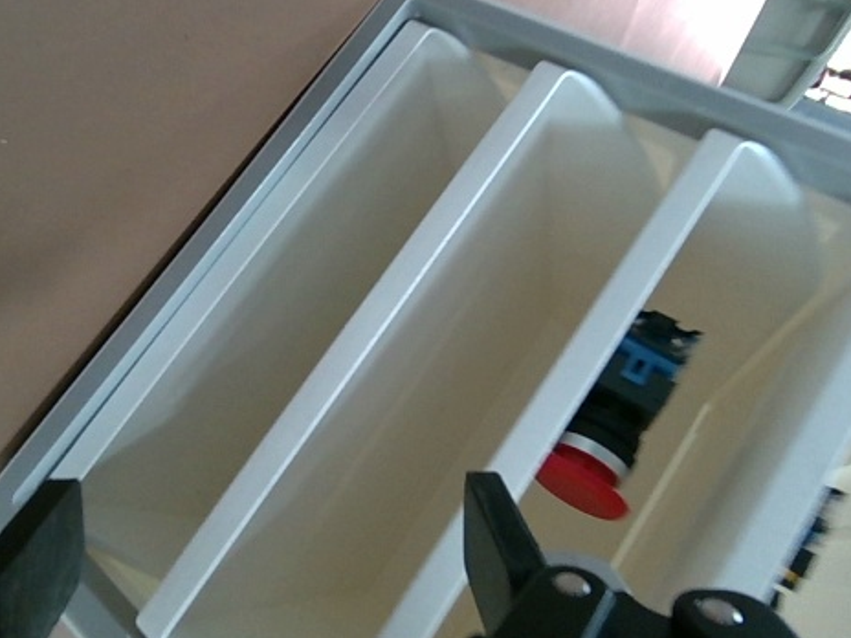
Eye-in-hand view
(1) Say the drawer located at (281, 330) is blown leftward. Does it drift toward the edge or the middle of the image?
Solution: the edge
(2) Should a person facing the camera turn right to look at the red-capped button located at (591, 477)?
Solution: no
